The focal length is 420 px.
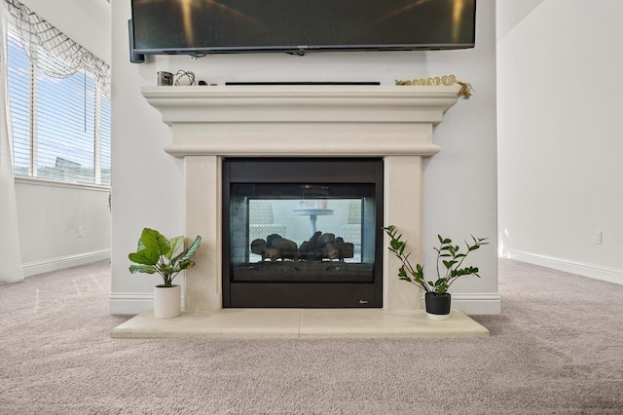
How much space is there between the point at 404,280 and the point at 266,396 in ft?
3.58

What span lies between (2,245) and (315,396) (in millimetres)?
2907

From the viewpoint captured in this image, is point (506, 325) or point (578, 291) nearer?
point (506, 325)

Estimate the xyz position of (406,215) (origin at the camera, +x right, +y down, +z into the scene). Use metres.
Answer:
(0.49, 0.04, 2.19)

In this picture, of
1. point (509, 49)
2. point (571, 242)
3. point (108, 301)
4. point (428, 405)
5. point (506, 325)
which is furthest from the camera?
point (509, 49)

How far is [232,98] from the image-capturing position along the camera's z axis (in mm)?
2055

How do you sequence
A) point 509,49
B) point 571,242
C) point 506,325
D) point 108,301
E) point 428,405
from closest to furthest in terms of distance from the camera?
point 428,405, point 506,325, point 108,301, point 571,242, point 509,49

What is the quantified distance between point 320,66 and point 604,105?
101 inches

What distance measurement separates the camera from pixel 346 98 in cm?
206

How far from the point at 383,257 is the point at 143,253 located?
1.18 metres

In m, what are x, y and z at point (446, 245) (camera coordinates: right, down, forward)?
(0.72, 0.21, 2.26)

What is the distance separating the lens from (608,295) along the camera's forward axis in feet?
9.00

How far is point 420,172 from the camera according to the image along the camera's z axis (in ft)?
7.23

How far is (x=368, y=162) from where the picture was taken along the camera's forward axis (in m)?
2.24

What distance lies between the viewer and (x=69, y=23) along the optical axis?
4008 mm

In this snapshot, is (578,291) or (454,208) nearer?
(454,208)

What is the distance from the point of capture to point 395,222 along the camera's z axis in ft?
7.19

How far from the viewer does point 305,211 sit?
226 cm

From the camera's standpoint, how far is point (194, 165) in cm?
219

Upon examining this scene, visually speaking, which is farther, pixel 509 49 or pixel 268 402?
pixel 509 49

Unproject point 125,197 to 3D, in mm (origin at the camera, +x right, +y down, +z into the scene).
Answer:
(-1008, -55, 2283)

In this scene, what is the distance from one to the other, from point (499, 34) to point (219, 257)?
463cm

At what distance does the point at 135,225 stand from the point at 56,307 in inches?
26.6
